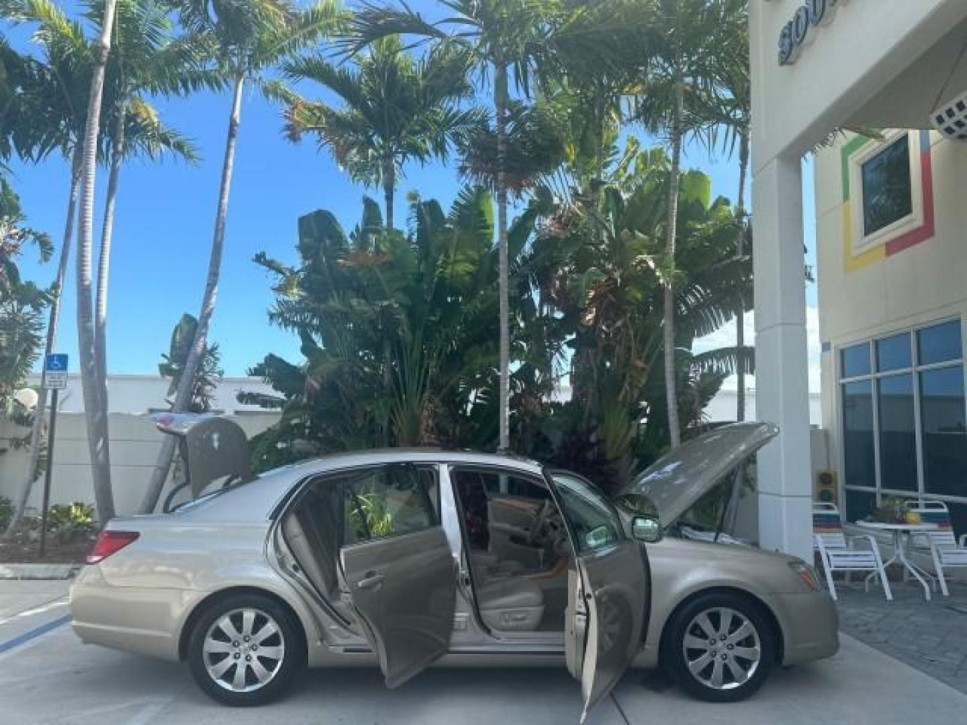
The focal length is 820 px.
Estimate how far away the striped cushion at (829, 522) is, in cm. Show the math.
Endpoints: (812, 522), (842, 522)
Actual span: about 31.7 cm
Apparent span = 842 - 812 = 30 px
Depth = focal length * actual span / apparent span = 820 * 31.7 / 30 = 866.5 cm
